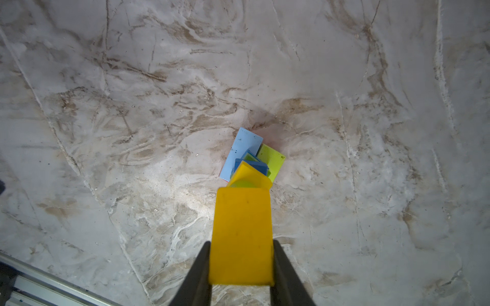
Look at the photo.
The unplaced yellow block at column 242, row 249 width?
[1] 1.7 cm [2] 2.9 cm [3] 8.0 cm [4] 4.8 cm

2

